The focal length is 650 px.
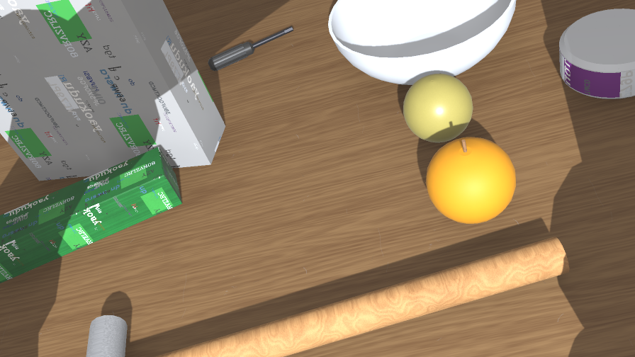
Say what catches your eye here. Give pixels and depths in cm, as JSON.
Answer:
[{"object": "screwdriver", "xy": [241, 52], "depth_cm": 72.7}, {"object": "ball", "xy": [438, 108], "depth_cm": 51.4}, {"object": "bowl", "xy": [417, 35], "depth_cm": 66.6}]

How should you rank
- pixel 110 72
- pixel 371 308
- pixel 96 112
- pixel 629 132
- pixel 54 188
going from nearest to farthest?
pixel 371 308, pixel 629 132, pixel 110 72, pixel 96 112, pixel 54 188

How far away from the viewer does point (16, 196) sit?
672mm

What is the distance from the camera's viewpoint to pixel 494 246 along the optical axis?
46.5 cm

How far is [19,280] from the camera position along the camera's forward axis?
0.58m

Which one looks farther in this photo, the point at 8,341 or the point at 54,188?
the point at 54,188

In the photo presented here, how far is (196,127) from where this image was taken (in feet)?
1.96

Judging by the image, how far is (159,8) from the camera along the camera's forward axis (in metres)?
0.55

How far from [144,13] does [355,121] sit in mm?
207

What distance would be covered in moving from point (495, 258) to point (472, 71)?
0.24m

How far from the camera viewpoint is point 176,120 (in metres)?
0.58

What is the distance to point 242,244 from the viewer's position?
1.757 feet

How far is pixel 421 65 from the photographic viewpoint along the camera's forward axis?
55.0 cm

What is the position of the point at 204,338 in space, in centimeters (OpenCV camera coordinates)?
(-8.3, 11.7, 47.9)

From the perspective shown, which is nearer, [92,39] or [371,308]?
[371,308]

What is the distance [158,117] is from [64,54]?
0.09 m

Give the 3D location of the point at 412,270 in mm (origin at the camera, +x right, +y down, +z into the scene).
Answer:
(68, 66, 469)

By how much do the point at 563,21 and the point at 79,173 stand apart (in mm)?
496
